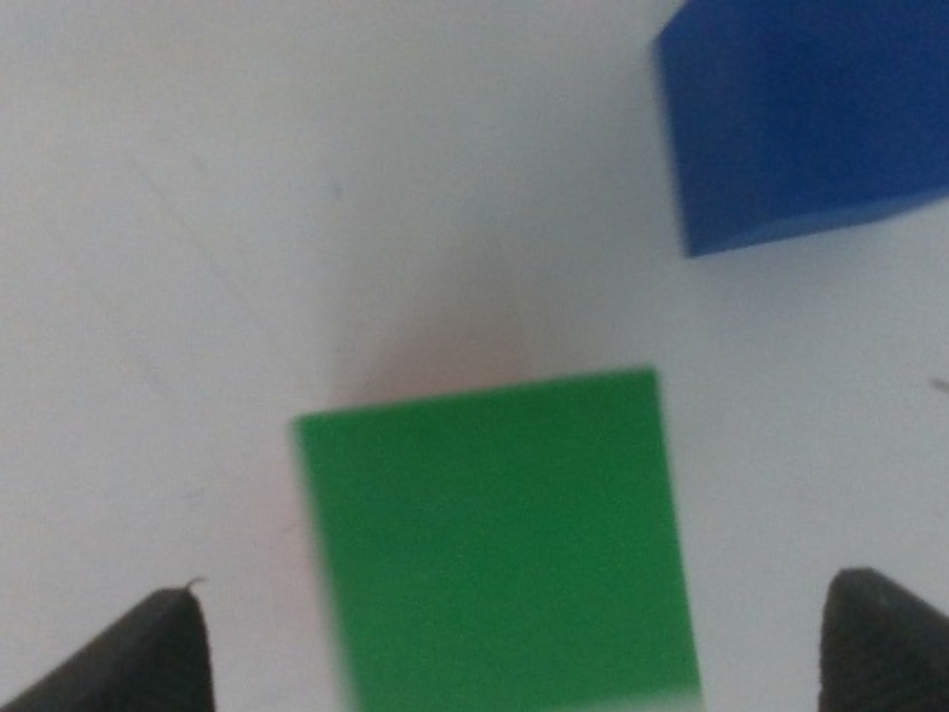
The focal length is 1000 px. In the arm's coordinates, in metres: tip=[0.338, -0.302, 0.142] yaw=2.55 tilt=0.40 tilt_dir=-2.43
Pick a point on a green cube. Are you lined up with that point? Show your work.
Green cube: pixel (501, 551)
Going straight down, the gripper lands at: (500, 604)
Gap right in the picture ≈ 0.000 m
Gap up in the picture ≈ 0.007 m
Picture right, in the arm's axes = (cos(yaw), sin(yaw)) = (cos(2.55), sin(2.55)) = (-0.830, 0.558)
Picture up, in the arm's axes = (-sin(yaw), cos(yaw)) = (-0.558, -0.830)
Move = gap right · picture right + gap up · picture up = 0.000 · (-0.830, 0.558) + 0.007 · (-0.558, -0.830) = (-0.004, -0.006) m
Target = tip + move = (0.338, -0.302) + (-0.004, -0.006) = (0.334, -0.308) m
Length of the move = √((-0.004)² + (-0.006)²) = 0.007 m
Lined up (within 0.02 m)? 0.007 < 0.02, so yes
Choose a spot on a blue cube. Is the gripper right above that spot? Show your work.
Blue cube: pixel (832, 111)
Going straight down, the gripper lands at: (500, 604)
Gap right in the picture ≈ 0.070 m
Gap up in the picture ≈ 0.079 m
Picture right, in the arm's axes = (cos(yaw), sin(yaw)) = (cos(2.55), sin(2.55)) = (-0.830, 0.558)
Picture up, in the arm's axes = (-sin(yaw), cos(yaw)) = (-0.558, -0.830)
Move = gap right · picture right + gap up · picture up = 0.070 · (-0.830, 0.558) + 0.079 · (-0.558, -0.830) = (-0.102, -0.027) m
Target = tip + move = (0.338, -0.302) + (-0.102, -0.027) = (0.236, -0.329) m
Length of the move = √((-0.102)² + (-0.027)²) = 0.106 m
Lined up (within 0.02 m)? 0.106 ≥ 0.02, so no
